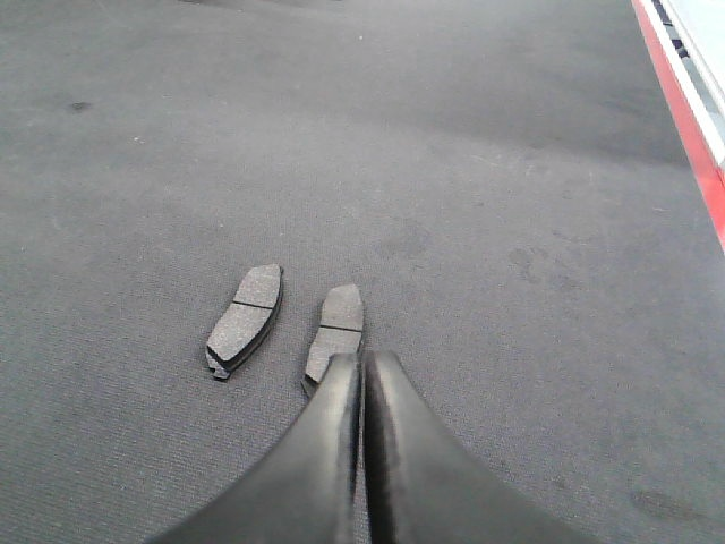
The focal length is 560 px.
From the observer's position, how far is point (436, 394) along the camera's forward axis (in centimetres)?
39.2

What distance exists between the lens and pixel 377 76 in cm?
77.9

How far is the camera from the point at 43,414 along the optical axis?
1.178ft

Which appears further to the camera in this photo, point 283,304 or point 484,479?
point 283,304

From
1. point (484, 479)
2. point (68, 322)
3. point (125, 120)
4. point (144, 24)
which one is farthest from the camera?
point (144, 24)

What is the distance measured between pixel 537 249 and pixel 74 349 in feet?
1.289

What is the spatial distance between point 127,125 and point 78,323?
294 mm

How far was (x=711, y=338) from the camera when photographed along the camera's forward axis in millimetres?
451

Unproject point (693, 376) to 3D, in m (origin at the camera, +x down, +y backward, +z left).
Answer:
(0.092, -0.421, -0.250)

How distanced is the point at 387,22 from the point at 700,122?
0.500 m

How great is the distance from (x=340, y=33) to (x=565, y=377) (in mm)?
675

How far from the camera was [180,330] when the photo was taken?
418mm

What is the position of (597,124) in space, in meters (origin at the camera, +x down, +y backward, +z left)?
(-0.167, -0.718, -0.303)

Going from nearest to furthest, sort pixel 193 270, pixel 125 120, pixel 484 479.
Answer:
pixel 484 479, pixel 193 270, pixel 125 120

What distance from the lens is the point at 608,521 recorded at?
0.335 metres

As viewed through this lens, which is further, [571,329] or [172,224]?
[172,224]

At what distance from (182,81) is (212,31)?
0.570 ft

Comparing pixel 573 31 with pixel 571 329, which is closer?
pixel 571 329

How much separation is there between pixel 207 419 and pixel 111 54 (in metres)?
0.596

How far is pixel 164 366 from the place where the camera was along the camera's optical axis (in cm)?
39.3

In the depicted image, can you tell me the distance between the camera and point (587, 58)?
34.70 inches

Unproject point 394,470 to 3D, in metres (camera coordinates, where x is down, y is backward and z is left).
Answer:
(0.030, -0.078, -0.005)

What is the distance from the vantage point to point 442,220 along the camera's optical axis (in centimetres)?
54.3
